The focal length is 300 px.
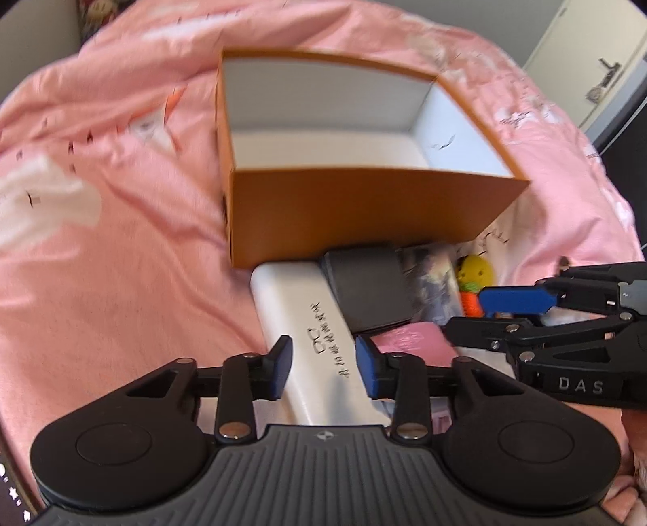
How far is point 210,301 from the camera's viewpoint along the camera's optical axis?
0.755 ft

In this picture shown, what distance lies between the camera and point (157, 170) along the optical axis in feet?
0.875

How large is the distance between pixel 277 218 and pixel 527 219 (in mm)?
338

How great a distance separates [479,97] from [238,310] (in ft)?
2.356

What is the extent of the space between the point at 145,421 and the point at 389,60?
553 mm

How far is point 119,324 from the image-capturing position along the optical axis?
15.0 centimetres

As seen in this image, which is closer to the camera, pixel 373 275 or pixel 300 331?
pixel 300 331

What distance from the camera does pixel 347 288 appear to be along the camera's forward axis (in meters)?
0.251

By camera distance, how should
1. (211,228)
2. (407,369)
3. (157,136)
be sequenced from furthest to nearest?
1. (157,136)
2. (211,228)
3. (407,369)

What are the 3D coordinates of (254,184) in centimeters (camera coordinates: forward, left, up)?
(17.0, 4.2, 5.1)

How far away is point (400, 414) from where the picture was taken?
0.068 meters

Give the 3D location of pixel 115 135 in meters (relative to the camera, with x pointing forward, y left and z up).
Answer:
(0.276, 0.256, 0.166)

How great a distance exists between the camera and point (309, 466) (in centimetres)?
5.1

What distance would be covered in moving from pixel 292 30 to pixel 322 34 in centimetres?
6.0

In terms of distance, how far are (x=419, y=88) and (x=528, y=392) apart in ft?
1.377

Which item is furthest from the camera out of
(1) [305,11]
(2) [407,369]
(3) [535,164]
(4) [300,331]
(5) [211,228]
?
(1) [305,11]

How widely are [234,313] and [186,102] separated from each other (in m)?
0.290

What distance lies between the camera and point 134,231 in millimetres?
227

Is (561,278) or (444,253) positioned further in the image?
(444,253)

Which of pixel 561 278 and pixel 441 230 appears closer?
pixel 561 278

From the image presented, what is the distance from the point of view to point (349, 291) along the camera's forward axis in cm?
25.0

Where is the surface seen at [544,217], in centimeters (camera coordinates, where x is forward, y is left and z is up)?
(31.6, -28.9, 7.0)

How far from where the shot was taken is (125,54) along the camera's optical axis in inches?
10.90
